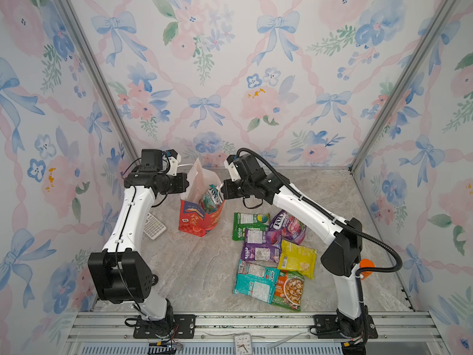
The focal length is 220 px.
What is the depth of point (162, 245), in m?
0.945
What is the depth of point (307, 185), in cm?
116.3
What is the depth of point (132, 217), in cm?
49.8
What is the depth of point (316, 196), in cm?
111.6
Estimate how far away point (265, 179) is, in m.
0.614
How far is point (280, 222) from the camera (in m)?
0.973
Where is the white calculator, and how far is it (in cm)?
(154, 227), 98.0 cm
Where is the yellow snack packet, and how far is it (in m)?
(292, 254), 0.885 m
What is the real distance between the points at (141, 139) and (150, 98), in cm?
23.9
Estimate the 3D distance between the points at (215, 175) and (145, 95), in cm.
47.4
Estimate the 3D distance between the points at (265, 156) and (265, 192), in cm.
65.0
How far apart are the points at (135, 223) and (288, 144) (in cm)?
89.4
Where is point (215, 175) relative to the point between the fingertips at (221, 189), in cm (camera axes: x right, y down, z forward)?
-2.5, -5.4, 1.4
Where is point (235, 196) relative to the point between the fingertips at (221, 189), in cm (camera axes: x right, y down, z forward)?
5.2, 2.3, -8.9
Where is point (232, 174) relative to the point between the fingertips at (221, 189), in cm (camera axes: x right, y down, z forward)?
4.0, -5.1, -8.7
